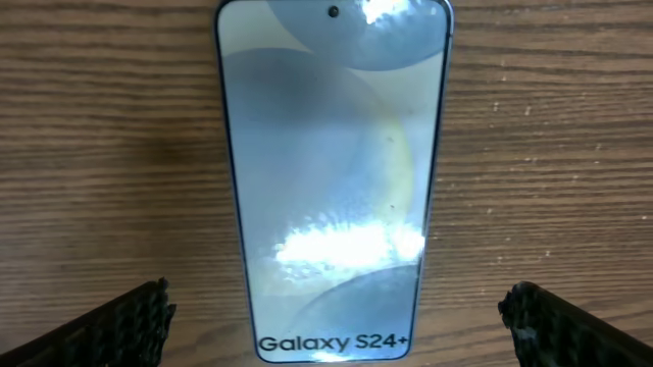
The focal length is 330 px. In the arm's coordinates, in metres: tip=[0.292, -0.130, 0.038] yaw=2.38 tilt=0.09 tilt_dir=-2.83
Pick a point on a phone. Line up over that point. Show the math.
Phone: pixel (334, 64)
Where the gripper would land: (320, 231)
Offset right in the image: about 0.005 m
Offset up in the image: about 0.063 m
Image right, in the arm's axes = (cos(yaw), sin(yaw)) = (cos(2.38), sin(2.38)) = (-0.724, 0.690)
Image up, in the arm's axes = (-sin(yaw), cos(yaw)) = (-0.690, -0.724)
Move = offset right * image right + offset up * image up = 0.005 * (-0.724, 0.690) + 0.063 * (-0.690, -0.724) = (-0.047, -0.042) m
Goal = tip + move = (0.292, -0.130) + (-0.047, -0.042) = (0.245, -0.172) m
Length of the move = sqrt((-0.047)^2 + (-0.042)^2) = 0.063 m
Lined up to begin with (within 0.02 m)? 0.063 >= 0.02, so no
